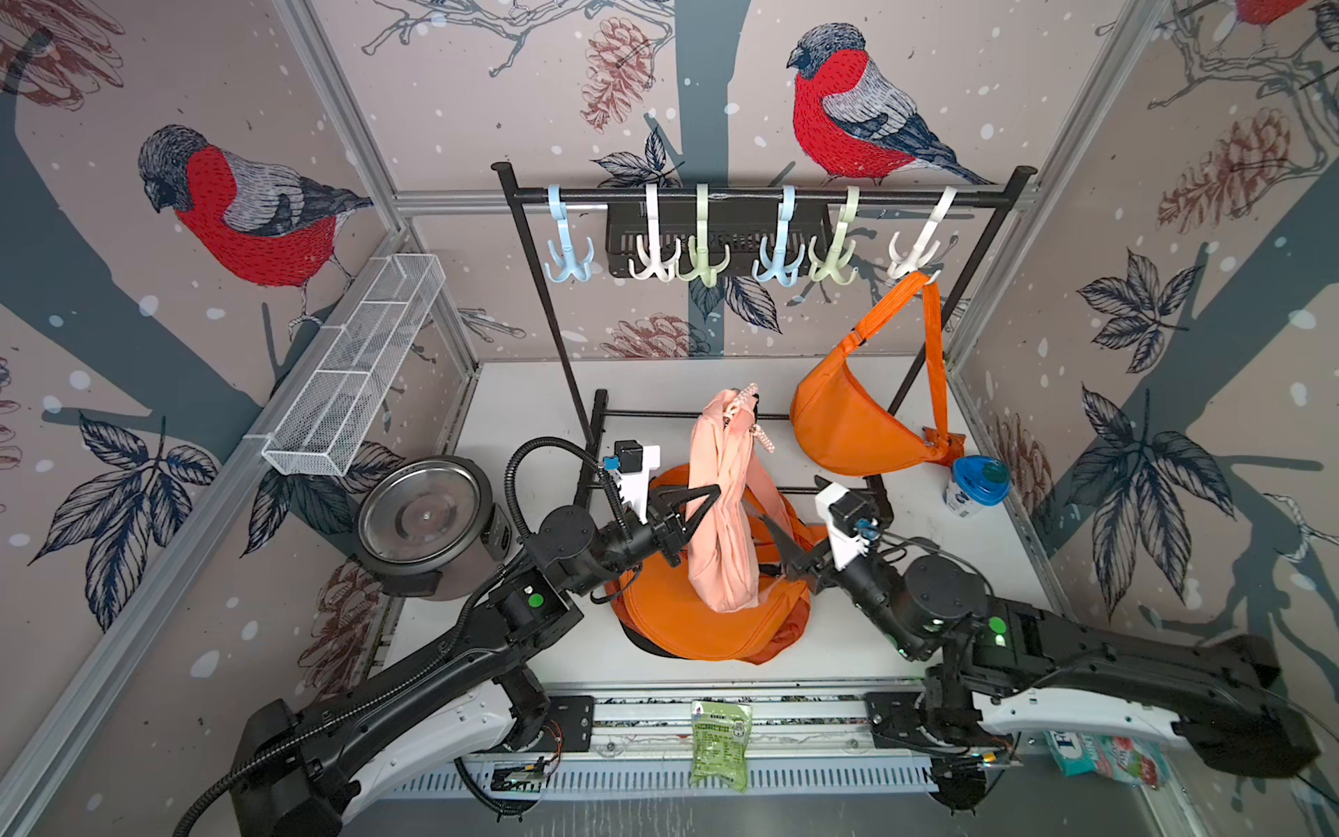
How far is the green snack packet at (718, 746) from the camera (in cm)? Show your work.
Edges: (690, 745), (747, 747)
True size ≈ 8.0 cm
Size in the image = √((747 − 690)² + (747 − 745)²) = 57 px
Focal length ≈ 510 px
Depth = focal length × true size / size in the image = 510 × 8.0 / 57 = 71.6 cm
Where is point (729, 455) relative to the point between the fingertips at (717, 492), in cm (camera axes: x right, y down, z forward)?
1.4, -4.7, -0.2
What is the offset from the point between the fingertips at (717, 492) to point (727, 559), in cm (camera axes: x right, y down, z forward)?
1.0, 8.1, -1.2
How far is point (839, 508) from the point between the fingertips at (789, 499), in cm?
13.2
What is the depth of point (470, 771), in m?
0.712
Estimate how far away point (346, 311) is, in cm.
81.1
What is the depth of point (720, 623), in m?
0.747
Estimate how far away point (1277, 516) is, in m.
0.552
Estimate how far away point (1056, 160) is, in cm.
88.6
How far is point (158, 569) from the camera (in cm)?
52.8
